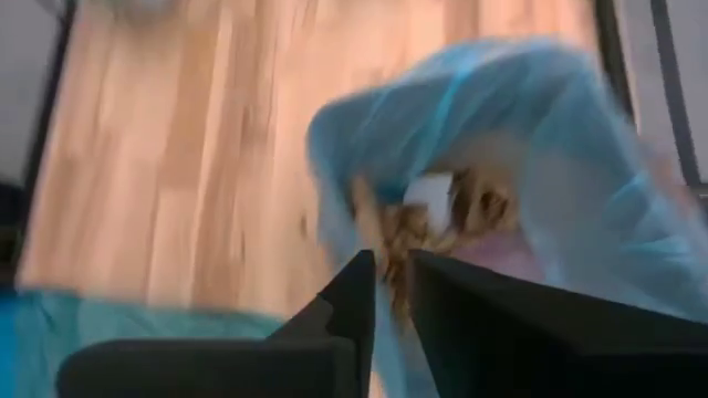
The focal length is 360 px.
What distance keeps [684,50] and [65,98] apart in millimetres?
850

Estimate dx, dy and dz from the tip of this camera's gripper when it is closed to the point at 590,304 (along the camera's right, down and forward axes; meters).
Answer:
(0.027, -0.002, -0.052)

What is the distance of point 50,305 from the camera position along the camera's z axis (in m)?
0.376

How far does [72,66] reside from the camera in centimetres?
44.9

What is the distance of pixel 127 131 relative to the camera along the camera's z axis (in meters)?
0.436

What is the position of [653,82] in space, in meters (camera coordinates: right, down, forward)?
(0.421, -0.168, 0.501)

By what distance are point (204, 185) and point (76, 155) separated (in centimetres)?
15.7

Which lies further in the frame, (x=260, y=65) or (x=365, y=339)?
(x=260, y=65)

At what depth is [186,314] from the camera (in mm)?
389

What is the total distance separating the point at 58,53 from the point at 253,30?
0.247 m

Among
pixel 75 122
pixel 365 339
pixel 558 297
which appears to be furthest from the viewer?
pixel 75 122

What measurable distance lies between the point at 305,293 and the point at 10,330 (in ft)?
0.993

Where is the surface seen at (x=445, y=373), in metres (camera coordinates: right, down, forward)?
(0.017, 0.034, 0.069)

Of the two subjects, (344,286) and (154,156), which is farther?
(154,156)

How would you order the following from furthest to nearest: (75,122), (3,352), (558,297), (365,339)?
(75,122) → (3,352) → (365,339) → (558,297)

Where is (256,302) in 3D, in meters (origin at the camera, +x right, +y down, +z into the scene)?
(-0.112, 0.115, 0.403)

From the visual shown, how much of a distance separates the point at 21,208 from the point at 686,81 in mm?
881

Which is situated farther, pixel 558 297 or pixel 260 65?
pixel 260 65

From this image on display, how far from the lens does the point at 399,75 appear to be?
47.8 centimetres

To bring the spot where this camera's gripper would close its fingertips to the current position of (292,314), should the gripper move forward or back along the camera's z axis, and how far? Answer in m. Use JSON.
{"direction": "forward", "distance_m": 0.293}

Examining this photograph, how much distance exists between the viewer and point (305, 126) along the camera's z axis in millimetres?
453

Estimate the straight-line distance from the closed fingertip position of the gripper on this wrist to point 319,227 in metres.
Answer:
0.323

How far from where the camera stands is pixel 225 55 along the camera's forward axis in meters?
0.467

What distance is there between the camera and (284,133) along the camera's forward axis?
0.450 m

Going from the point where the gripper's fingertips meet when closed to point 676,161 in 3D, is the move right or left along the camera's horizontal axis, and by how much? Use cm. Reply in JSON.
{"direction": "right", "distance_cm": 42.6}

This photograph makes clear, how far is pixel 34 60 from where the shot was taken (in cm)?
44.7

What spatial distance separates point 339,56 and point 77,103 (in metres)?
0.332
